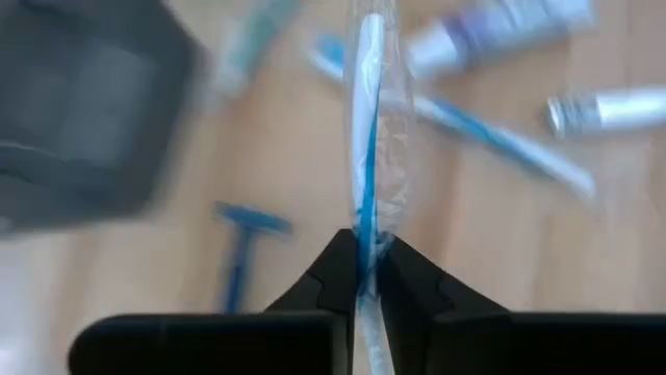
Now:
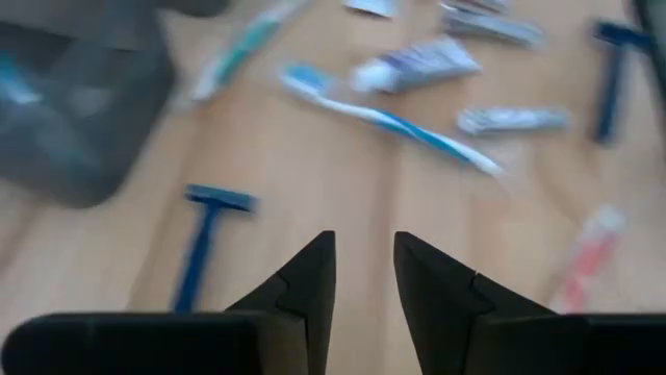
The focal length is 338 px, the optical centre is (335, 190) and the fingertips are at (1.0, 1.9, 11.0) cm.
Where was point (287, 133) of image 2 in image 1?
[323, 134]
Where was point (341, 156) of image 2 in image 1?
[387, 164]
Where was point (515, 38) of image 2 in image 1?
out of view
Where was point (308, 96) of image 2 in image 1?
[346, 81]
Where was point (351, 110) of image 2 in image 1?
[398, 105]
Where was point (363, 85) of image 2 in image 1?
[419, 65]
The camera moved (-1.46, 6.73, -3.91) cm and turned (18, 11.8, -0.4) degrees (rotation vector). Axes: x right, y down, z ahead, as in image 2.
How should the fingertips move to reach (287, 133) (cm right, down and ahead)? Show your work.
Same point in image 1: (323, 134)
Lens distortion: small
Without the rotation = (323, 134) rotated by (-18, -11.8, 0.4) degrees = (251, 241)
Disparity in y = 241 - 133 = 108 px
Pixels from centre = 241 - 190 = 51 px
Depth = (focal length * move down - pixels from centre * move ahead) / disparity = (338 * 6.73 - 51 * (-3.91)) / 108 = (2274.74 - (-199.41)) / 108 = 2474.15 / 108 = 22.9 cm
Right of the camera = (x - centre x) * depth / focal length = (287 - 335) * 22.9 / 338 = -3.3 cm
Down from the camera = (y - centre y) * depth / focal length = (133 - 190) * 22.9 / 338 = -3.9 cm
From the fingertips = (right, down, depth) - fingertips = (-3.3, -3.9, 22.9) - (1.0, 1.9, 11.0) = (-4.3, -5.8, 11.9) cm
Is that point where the fingertips would close? no
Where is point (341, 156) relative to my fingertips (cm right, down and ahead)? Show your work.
Same point in image 1: (387, 164)
Lens distortion: small
Without the rotation = (387, 164) rotated by (-18, -11.8, 0.4) degrees = (317, 272)
Disparity in y = 272 - 156 = 116 px
Pixels from centre = 272 - 190 = 82 px
Depth = (focal length * move down - pixels from centre * move ahead) / disparity = (338 * 6.73 - 82 * (-3.91)) / 116 = (2274.74 - (-320.62)) / 116 = 2595.36 / 116 = 22.4 cm
Right of the camera = (x - centre x) * depth / focal length = (341 - 335) * 22.4 / 338 = 0.4 cm
Down from the camera = (y - centre y) * depth / focal length = (156 - 190) * 22.4 / 338 = -2.3 cm
From the fingertips = (right, down, depth) - fingertips = (0.4, -2.3, 22.4) - (1.0, 1.9, 11.0) = (-0.6, -4.2, 11.4) cm
Is that point where the fingertips would close? no
